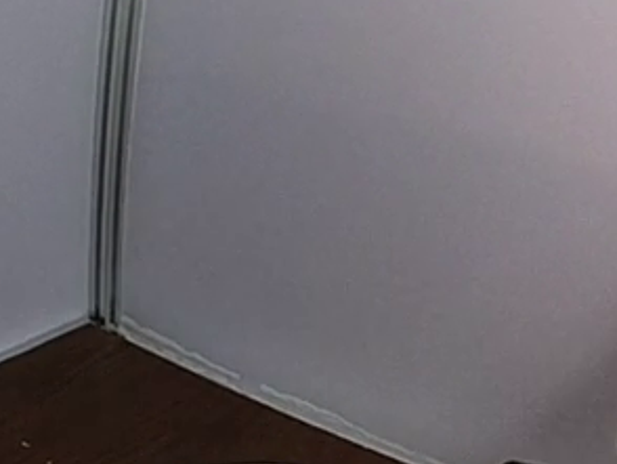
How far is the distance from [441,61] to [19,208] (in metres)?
0.471

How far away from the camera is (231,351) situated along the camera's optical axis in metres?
0.819

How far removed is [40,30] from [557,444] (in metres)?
0.680

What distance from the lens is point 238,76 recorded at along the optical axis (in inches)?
29.00

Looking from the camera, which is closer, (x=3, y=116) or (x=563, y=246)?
(x=563, y=246)

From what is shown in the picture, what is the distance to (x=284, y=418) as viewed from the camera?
0.708 meters

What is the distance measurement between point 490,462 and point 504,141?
330 mm

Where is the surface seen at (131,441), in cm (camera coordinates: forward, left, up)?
(63.6, 16.7, -19.9)

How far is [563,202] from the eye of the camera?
1.979 ft

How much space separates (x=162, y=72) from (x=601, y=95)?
0.477 m

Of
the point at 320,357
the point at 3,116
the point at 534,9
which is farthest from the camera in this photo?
the point at 320,357

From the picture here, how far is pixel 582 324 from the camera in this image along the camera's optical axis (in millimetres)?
617

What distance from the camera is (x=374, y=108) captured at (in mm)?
670

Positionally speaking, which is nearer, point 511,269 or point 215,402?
point 511,269

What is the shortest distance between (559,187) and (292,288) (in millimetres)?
304

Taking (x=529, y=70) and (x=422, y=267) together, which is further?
(x=422, y=267)

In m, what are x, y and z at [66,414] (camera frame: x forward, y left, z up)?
(0.658, 0.239, -0.182)

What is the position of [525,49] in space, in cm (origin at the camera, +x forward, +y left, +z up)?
(59.0, -19.2, 16.0)

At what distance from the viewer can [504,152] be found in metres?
0.620

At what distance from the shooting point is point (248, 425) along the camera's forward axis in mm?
693

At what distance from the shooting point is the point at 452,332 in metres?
0.682

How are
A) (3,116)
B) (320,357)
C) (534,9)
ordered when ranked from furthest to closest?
1. (320,357)
2. (3,116)
3. (534,9)

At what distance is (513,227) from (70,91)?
1.635ft
